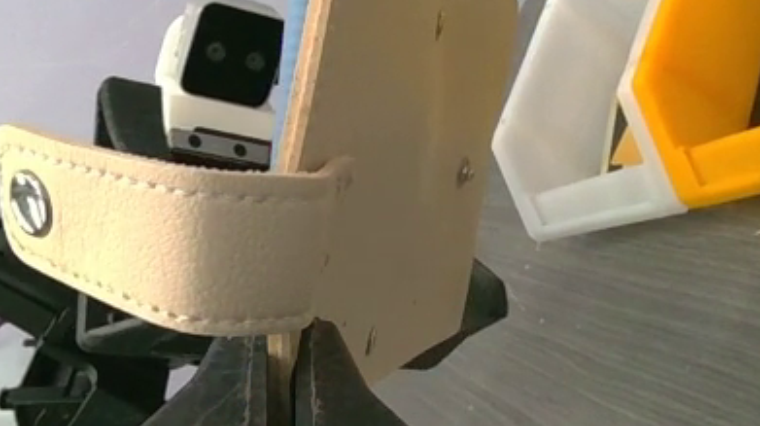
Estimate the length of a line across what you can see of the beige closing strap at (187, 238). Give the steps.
Real span ≈ 4.8 cm
Edge pixels: (4, 220), (325, 252)
Span in pixels = √((325 − 4)² + (252 − 220)²) = 323 px
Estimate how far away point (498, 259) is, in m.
0.602
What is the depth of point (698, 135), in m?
0.405
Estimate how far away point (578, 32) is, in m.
0.534
